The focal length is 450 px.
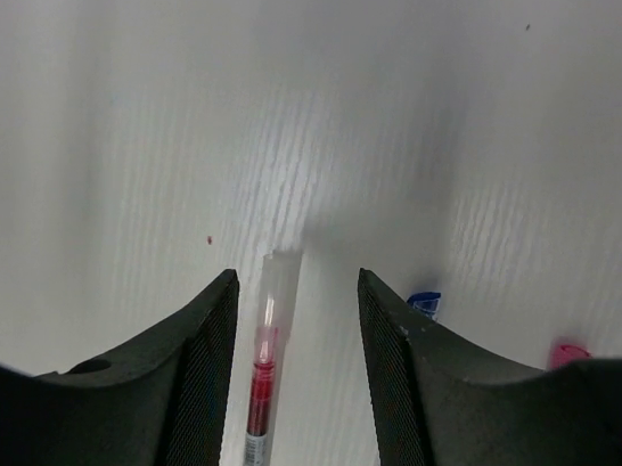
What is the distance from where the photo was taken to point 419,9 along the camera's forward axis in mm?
154

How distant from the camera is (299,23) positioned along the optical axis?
0.540 feet

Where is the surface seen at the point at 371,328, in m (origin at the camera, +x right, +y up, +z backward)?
(0.016, -0.025, -0.120)

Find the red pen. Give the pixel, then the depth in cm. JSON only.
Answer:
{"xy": [262, 377], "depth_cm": 19.8}

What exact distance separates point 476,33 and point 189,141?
0.384 ft

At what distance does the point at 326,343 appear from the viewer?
188mm

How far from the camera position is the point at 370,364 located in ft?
0.408

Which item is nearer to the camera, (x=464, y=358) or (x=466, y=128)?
(x=464, y=358)

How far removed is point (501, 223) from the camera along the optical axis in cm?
16.3

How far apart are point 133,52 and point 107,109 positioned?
2.7 cm

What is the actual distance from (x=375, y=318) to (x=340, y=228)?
6.8 cm

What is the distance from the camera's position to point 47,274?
0.216 m

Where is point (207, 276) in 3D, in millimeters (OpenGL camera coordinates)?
(-45, -19, -195)

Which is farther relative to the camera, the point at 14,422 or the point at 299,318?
the point at 299,318

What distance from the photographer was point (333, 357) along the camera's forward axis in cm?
18.9

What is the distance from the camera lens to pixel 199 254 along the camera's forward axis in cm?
19.4

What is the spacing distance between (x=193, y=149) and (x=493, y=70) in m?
0.119

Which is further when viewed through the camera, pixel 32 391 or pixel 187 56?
pixel 187 56
